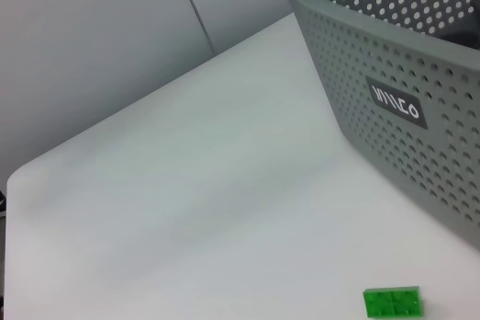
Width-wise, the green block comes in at 1.7 centimeters.
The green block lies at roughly 33.8 centimeters from the camera.
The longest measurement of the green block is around 3.2 centimeters.
